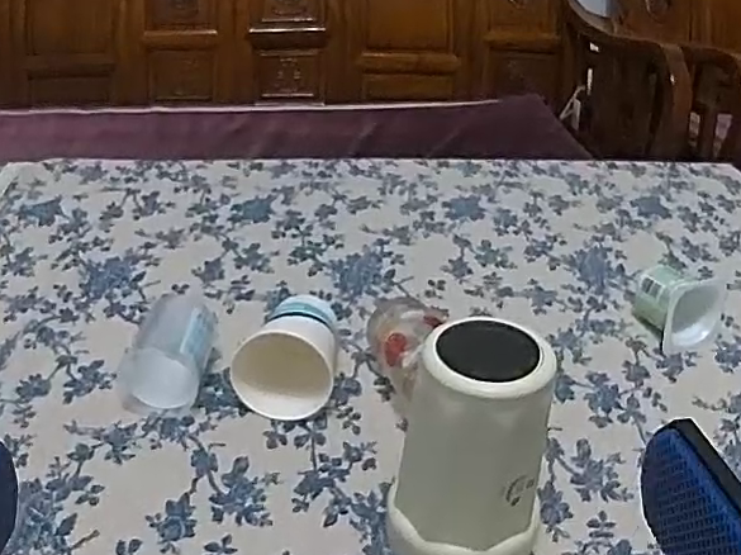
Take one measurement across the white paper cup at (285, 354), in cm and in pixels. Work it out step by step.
Real size ~ 6.9 cm
Endpoints: (258, 328), (330, 397)
Size in the image = sqrt((330 - 258)**2 + (397 - 328)**2) = 100 px
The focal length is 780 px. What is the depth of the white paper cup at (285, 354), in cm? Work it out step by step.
Depth = focal length * real size / size in the image = 780 * 6.9 / 100 = 53.8 cm
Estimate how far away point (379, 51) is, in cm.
158.1
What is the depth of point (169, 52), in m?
1.568
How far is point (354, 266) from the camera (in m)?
0.734
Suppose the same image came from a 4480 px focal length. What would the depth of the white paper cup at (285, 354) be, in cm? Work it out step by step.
Depth = focal length * real size / size in the image = 4480 * 6.9 / 100 = 309.1 cm
